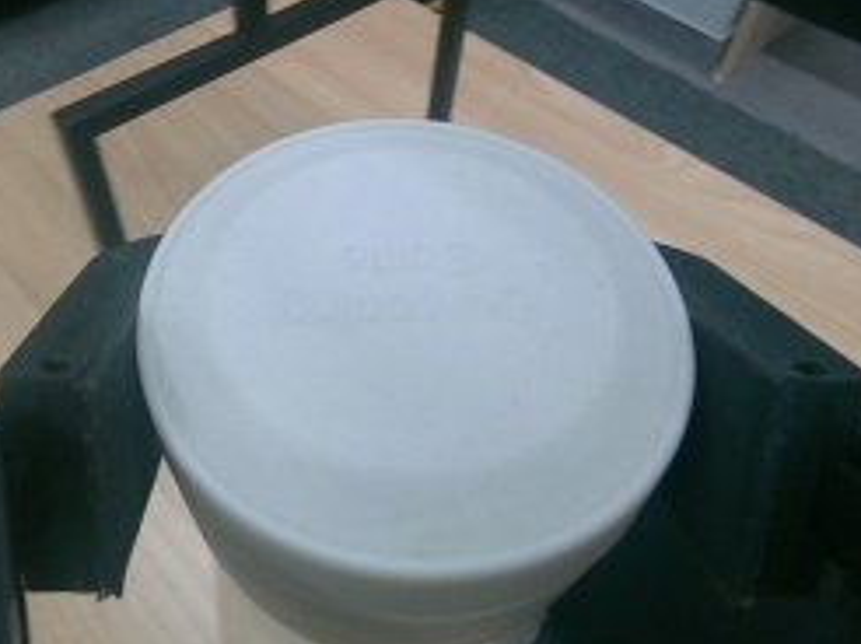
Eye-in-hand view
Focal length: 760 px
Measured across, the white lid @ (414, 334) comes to 2.3 in.
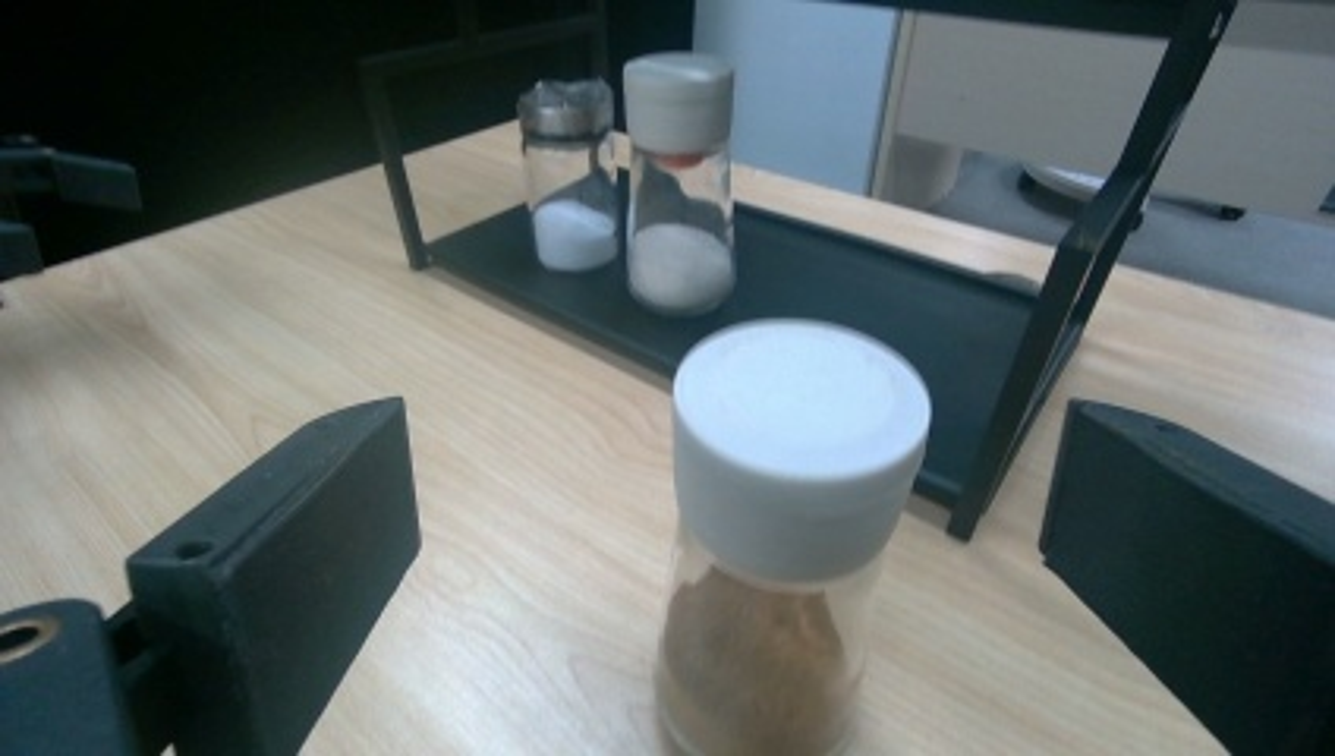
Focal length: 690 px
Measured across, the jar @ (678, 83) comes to 2.2 in.
